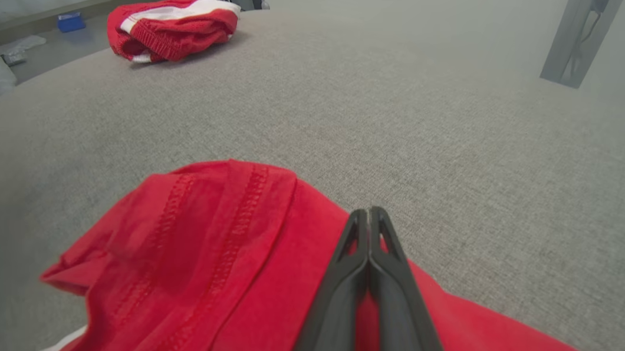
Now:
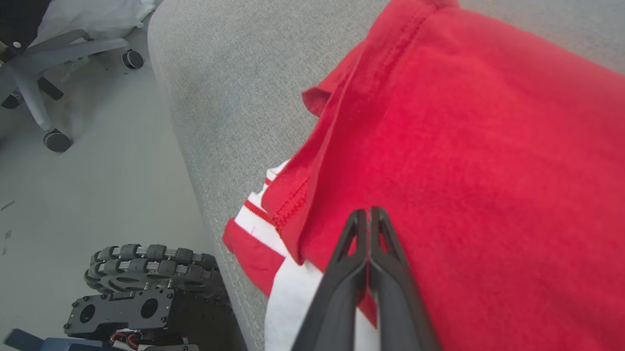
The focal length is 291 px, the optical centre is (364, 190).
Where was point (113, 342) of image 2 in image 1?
out of view
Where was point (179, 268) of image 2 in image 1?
out of view
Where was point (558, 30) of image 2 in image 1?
[366, 169]
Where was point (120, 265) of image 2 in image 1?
out of view
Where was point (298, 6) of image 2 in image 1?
[130, 127]
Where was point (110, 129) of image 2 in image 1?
out of view
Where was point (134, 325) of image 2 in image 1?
out of view
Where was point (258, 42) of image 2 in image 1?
[75, 168]
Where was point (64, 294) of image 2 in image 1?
out of view
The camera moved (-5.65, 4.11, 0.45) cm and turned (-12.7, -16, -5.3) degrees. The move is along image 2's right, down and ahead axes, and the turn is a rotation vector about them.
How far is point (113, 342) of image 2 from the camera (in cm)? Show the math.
Match in image 1: out of view, so can't triangulate
Depth by eye ≈ 34.8 cm
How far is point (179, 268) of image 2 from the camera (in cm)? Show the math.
Match in image 1: out of view, so can't triangulate
Depth by eye ≈ 38.1 cm
